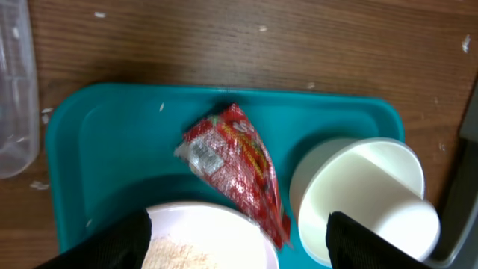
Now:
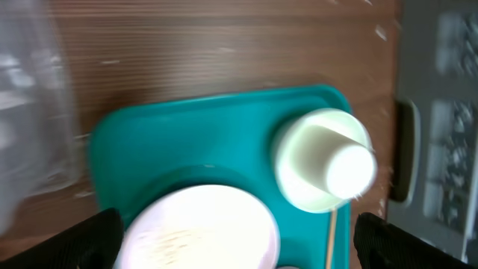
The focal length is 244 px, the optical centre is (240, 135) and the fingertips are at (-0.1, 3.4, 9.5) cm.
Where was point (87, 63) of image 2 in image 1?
[64, 10]
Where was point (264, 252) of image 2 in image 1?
out of view
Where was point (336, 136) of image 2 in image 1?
[386, 179]
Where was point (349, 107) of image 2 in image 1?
[403, 135]
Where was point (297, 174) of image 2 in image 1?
[322, 218]
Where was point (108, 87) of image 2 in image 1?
[91, 51]
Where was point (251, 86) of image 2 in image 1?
[284, 84]
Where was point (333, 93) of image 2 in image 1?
[389, 112]
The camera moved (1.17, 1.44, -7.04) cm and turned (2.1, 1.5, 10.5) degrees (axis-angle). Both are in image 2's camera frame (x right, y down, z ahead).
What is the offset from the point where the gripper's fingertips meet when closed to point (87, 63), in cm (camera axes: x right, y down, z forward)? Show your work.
In image 1: (64, 10)
Lens distortion: small
Without the rotation = (64, 10) rotated by (-2.1, -1.5, -10.5) degrees = (38, 53)
Parallax in x = 38 - 87 = -49 px
Pixels from centre = 38 - 240 = -202 px
Depth = (focal length · move right - pixels from centre · move ahead) / parallax = (244 · 1.17 - (-202) · (-7.04)) / (-49) = (285.48 - 1422.08) / (-49) = -1136.6 / (-49) = 23.2 cm
Right of the camera ≈ -14.8 cm
Down from the camera ≈ -7.0 cm
From the fingertips = (right, down, depth) - fingertips = (-14.8, -7.0, 23.2) - (-0.1, 3.4, 9.5) = (-14.7, -10.4, 13.7) cm
Between the fingers? no
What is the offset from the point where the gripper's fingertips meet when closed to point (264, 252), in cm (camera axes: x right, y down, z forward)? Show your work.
In image 1: out of view, so can't triangulate
Depth ≈ 31.5 cm
Right of the camera = (x - centre x) · depth / focal length = (264 - 240) · 31.5 / 244 = 3.1 cm
Down from the camera = (y - centre y) · depth / focal length = (252 - 135) · 31.5 / 244 = 15.1 cm
From the fingertips = (right, down, depth) - fingertips = (3.1, 15.1, 31.5) - (-0.1, 3.4, 9.5) = (3.2, 11.7, 22.0) cm
Between the fingers? no
